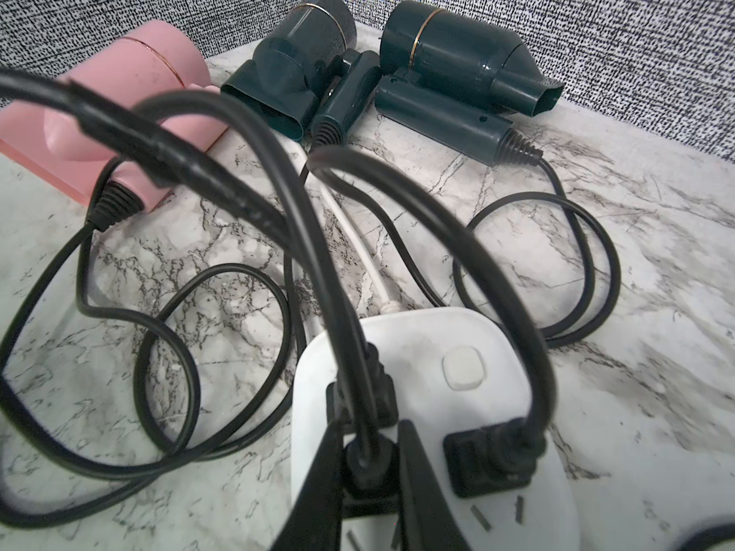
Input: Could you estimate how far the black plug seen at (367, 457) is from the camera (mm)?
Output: 76 millimeters.
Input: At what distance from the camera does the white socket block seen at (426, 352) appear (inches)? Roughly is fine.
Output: 4 inches.
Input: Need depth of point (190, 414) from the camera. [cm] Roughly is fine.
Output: 14 centimeters.
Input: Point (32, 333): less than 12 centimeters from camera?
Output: No.
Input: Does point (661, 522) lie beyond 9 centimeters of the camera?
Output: Yes.
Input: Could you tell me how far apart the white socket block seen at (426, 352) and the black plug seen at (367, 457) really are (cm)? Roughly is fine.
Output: 5 centimeters.
